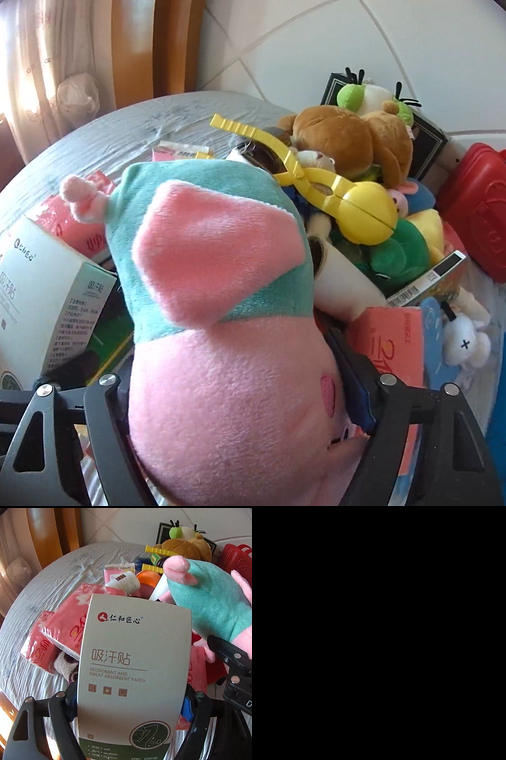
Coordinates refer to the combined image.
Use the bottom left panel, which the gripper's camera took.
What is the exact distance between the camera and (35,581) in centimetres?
38.4

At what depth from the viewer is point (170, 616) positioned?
0.251 feet

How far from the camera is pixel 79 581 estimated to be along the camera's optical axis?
36.4 cm

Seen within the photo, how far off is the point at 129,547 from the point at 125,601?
67.1 centimetres

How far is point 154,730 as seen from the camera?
63mm

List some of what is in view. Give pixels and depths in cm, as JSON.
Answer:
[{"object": "dark patterned sock", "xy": [67, 665], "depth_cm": 17.4}]

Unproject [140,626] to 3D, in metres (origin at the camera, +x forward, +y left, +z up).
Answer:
(0.075, -0.009, 0.005)

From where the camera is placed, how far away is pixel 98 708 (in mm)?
66

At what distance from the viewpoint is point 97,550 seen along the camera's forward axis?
0.514 metres

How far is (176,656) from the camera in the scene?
72mm

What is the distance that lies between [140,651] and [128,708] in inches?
1.52

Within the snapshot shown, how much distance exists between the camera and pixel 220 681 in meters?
0.203

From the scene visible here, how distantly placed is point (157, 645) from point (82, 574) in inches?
16.92

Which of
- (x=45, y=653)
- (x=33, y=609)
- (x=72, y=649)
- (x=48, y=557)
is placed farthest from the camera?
(x=48, y=557)

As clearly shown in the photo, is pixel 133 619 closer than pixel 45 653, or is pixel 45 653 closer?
pixel 133 619

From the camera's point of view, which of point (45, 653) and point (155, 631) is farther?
point (45, 653)

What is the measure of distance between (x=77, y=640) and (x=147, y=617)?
0.346 ft

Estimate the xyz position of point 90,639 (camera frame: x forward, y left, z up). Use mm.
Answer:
(74, 23, -3)
